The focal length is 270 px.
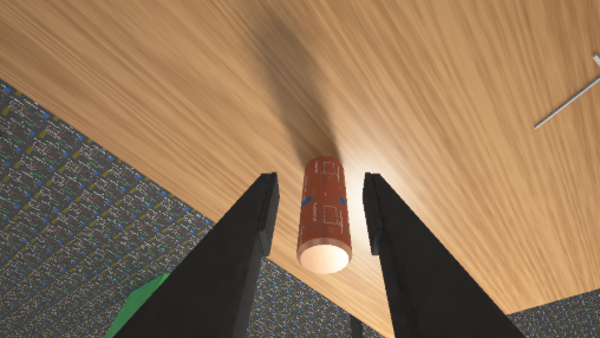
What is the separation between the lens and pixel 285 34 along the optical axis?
257mm

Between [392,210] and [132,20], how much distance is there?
30.4cm

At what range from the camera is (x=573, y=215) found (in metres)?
0.375

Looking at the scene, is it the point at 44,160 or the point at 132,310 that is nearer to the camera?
the point at 44,160

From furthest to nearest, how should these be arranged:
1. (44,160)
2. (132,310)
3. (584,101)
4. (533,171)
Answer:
(132,310)
(44,160)
(533,171)
(584,101)

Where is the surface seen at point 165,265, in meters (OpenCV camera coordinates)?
(-1.007, 0.725, 2.195)

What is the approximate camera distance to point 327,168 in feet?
1.044

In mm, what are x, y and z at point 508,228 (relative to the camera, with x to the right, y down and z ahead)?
(337, 95, 402)

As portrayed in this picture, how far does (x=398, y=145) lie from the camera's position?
0.324m

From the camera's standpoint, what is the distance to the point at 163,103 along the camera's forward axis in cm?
31.5

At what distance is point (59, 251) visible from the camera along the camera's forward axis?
2153 mm

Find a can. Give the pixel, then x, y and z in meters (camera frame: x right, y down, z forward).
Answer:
(324, 218), at (0.025, 0.046, 0.257)

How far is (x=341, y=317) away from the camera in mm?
2592

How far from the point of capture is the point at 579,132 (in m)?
0.291

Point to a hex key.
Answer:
[580, 92]

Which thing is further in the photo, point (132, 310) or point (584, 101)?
point (132, 310)

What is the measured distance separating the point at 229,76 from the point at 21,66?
0.703ft

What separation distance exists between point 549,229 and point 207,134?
538mm

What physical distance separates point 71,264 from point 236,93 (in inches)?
105.23
